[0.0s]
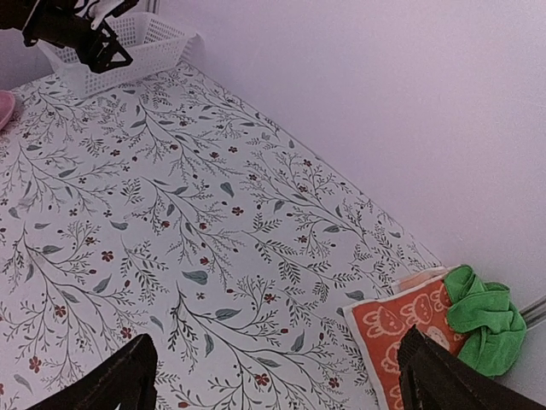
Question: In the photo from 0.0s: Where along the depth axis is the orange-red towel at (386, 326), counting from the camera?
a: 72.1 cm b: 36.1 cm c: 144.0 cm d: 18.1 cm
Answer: b

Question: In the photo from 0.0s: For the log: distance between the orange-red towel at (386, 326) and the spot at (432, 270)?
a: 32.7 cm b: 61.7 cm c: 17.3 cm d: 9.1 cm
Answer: c

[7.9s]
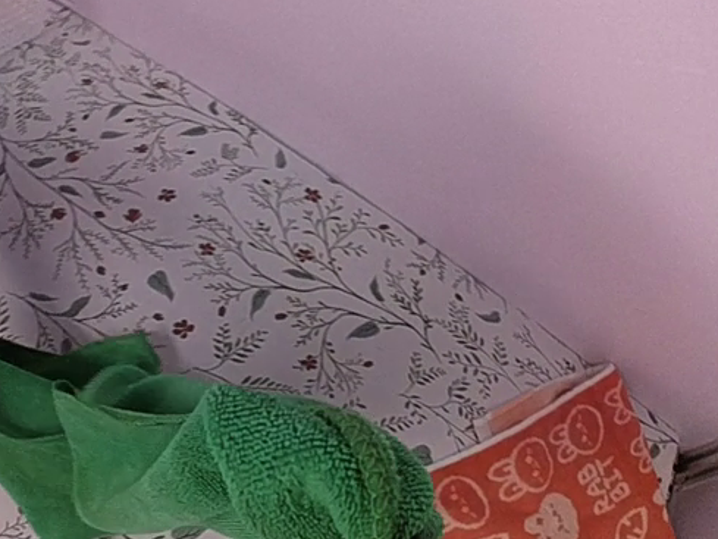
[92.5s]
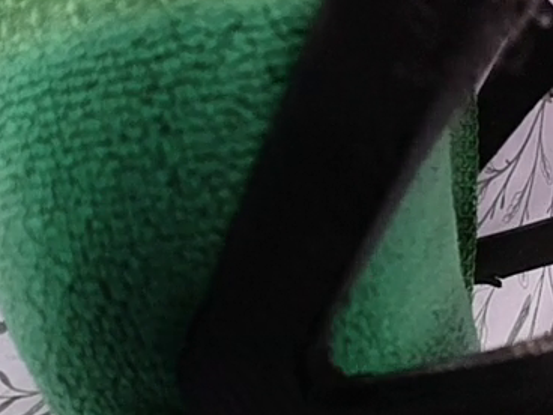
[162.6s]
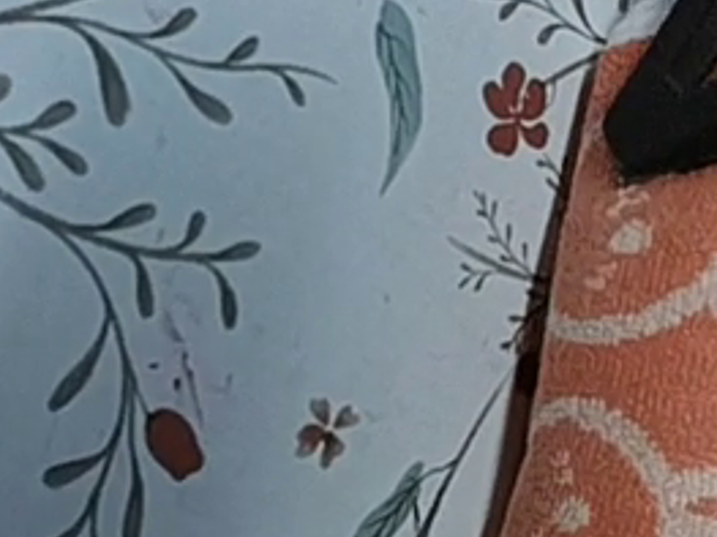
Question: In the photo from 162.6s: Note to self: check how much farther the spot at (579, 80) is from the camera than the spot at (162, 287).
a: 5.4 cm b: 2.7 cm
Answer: a

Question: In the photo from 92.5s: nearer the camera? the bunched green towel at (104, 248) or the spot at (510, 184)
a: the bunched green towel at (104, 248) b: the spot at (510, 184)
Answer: a

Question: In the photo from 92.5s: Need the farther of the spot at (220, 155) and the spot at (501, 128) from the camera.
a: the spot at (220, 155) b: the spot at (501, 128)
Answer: b

